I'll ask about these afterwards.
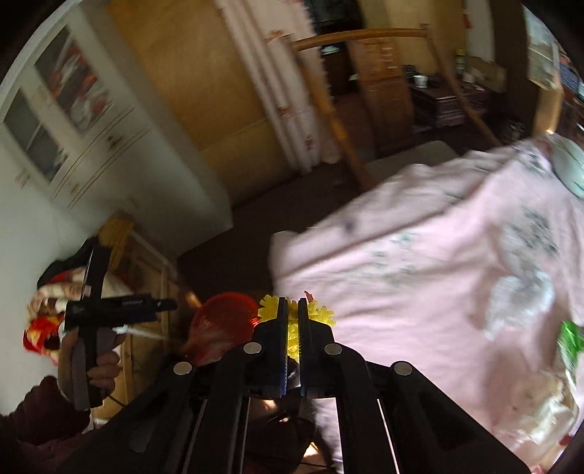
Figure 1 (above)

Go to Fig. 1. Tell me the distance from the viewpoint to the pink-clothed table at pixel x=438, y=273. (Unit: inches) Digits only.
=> 8.6
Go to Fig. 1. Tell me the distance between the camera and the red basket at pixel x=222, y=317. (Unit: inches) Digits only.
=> 22.4
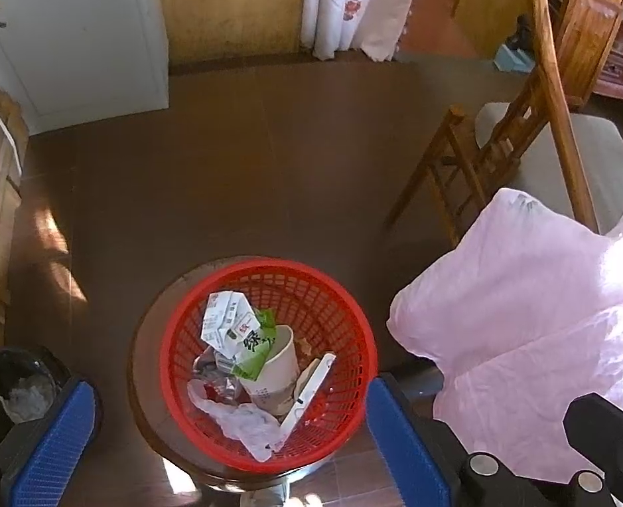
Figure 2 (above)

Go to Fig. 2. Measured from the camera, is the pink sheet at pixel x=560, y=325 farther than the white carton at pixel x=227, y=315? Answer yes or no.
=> no
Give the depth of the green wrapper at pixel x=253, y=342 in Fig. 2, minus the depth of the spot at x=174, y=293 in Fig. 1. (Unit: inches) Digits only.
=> -34.0
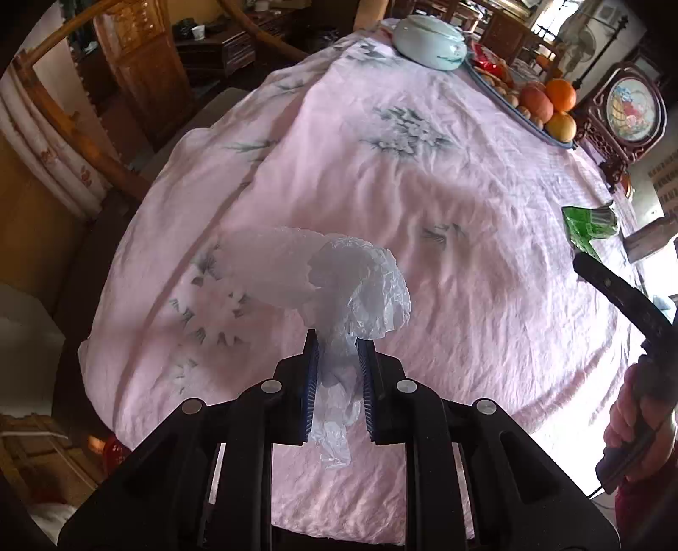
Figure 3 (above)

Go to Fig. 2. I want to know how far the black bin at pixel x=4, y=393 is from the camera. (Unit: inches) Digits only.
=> 25.5
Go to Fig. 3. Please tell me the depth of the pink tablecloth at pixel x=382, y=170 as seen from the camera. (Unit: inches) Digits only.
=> 8.8
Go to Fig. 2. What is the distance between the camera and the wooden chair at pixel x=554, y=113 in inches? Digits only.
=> 18.5
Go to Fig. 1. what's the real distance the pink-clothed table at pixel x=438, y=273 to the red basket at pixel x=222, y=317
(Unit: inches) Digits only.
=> 20.6
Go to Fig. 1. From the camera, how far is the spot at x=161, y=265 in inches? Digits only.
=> 48.4
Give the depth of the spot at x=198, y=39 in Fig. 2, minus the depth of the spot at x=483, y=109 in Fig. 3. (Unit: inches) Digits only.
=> 41.0
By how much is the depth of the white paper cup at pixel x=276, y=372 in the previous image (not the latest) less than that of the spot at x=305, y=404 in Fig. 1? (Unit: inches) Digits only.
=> 14.0
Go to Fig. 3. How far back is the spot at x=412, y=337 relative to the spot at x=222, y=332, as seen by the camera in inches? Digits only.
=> 1.1
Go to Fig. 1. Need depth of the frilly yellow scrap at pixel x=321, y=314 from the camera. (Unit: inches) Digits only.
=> 4.9
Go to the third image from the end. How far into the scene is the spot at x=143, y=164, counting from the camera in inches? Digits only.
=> 35.3
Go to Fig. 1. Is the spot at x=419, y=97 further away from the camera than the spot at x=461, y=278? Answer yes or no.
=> yes
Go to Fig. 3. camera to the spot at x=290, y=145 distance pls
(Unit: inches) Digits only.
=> 7.5
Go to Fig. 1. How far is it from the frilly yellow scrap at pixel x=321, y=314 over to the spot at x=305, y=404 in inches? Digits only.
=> 34.7
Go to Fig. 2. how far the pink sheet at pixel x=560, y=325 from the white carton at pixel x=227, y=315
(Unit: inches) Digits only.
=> 11.4
